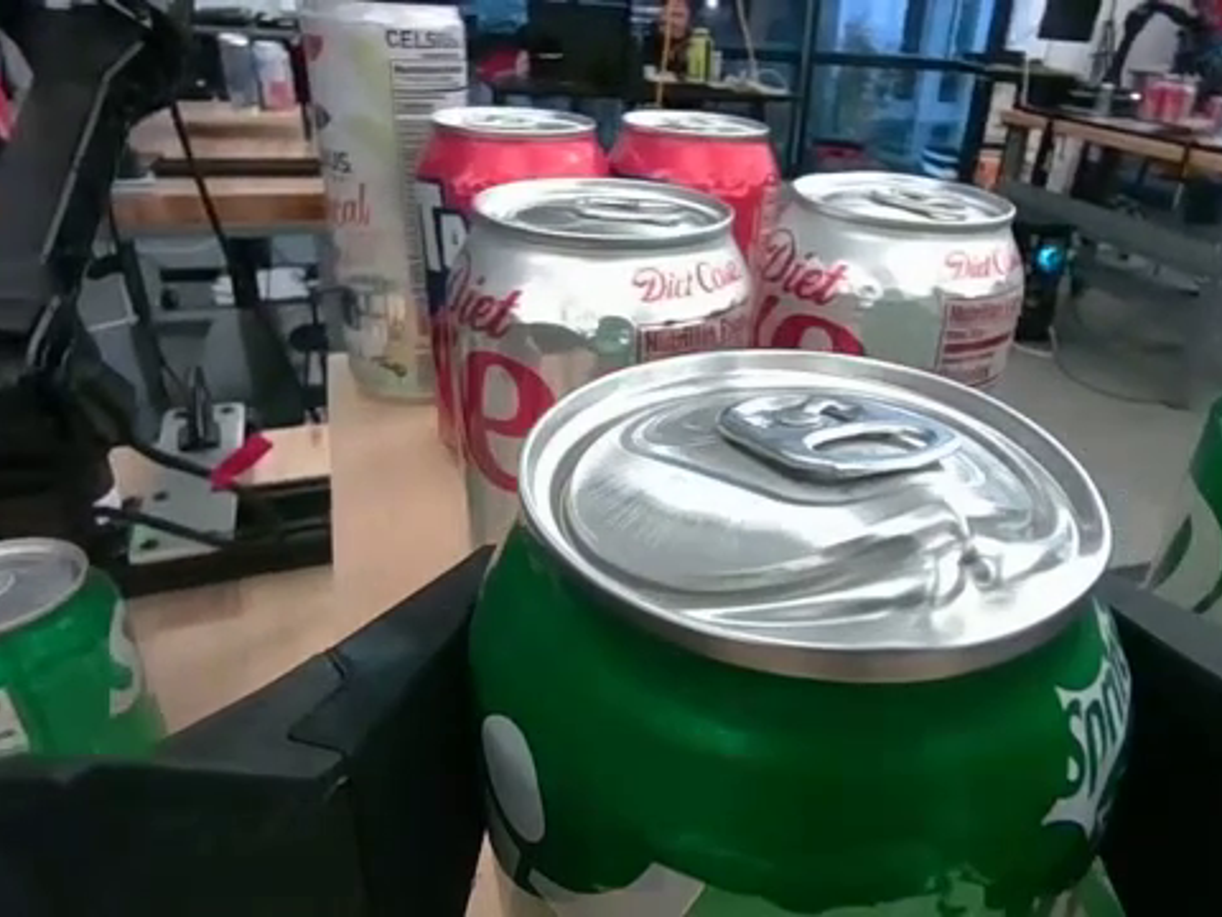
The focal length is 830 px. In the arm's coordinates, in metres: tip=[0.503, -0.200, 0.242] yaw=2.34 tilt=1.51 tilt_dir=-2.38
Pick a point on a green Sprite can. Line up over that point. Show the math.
Green Sprite can: at (803, 666)
Spot straight below the gripper: (796, 589)
Error right in the picture ≈ -0.006 m
Error up in the picture ≈ -0.046 m
Picture right, in the arm's axes = (cos(yaw), sin(yaw)) = (cos(2.34), sin(2.34)) = (-0.696, 0.718)
Picture up, in the arm's axes = (-sin(yaw), cos(yaw)) = (-0.718, -0.696)
Move = error right × picture right + error up × picture up = -0.006 × (-0.696, 0.718) + (-0.046) × (-0.718, -0.696) = (0.037, 0.028) m
Goal = tip + move = (0.503, -0.200) + (0.037, 0.028) = (0.540, -0.172) m
Length of the move = √(0.037² + 0.028²) = 0.046 m
Lined up already (within 0.02 m)? 0.046 ≥ 0.02, so no
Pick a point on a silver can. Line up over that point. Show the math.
Silver can: at (887, 271)
Spot straight below the gripper: (796, 589)
Error right in the picture ≈ 0.025 m
Error up in the picture ≈ 0.092 m
Picture right, in the arm's axes = (cos(yaw), sin(yaw)) = (cos(2.34), sin(2.34)) = (-0.696, 0.718)
Picture up, in the arm's axes = (-sin(yaw), cos(yaw)) = (-0.718, -0.696)
Move = error right × picture right + error up × picture up = 0.025 × (-0.696, 0.718) + 0.092 × (-0.718, -0.696) = (-0.083, -0.046) m
Goal = tip + move = (0.503, -0.200) + (-0.083, -0.046) = (0.420, -0.246) m
Length of the move = √((-0.083)² + (-0.046)²) = 0.095 m
Lined up already (within 0.02 m)? 0.095 ≥ 0.02, so no
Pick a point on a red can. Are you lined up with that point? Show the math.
Red can: at (492, 149)
Spot straight below the gripper: (796, 589)
Error right in the picture ≈ -0.083 m
Error up in the picture ≈ 0.182 m
Picture right, in the arm's axes = (cos(yaw), sin(yaw)) = (cos(2.34), sin(2.34)) = (-0.696, 0.718)
Picture up, in the arm's axes = (-sin(yaw), cos(yaw)) = (-0.718, -0.696)
Move = error right × picture right + error up × picture up = -0.083 × (-0.696, 0.718) + 0.182 × (-0.718, -0.696) = (-0.073, -0.186) m
Goal = tip + move = (0.503, -0.200) + (-0.073, -0.186) = (0.430, -0.386) m
Length of the move = √((-0.073)² + (-0.186)²) = 0.200 m
Lined up (within 0.02 m)? 0.200 ≥ 0.02, so no
